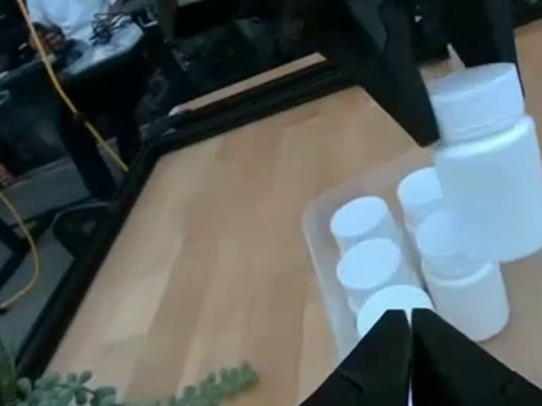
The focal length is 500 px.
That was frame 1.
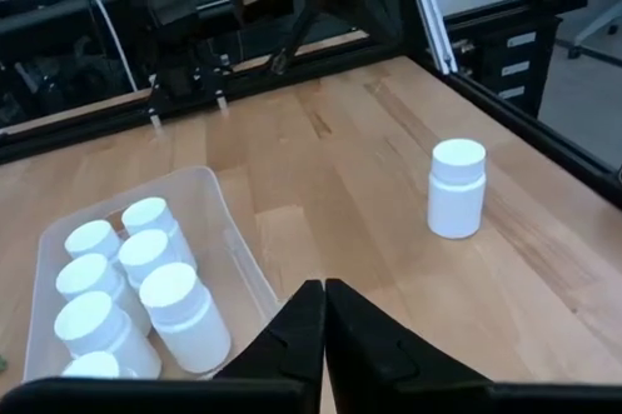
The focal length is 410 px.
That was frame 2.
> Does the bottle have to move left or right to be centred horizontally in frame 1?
left
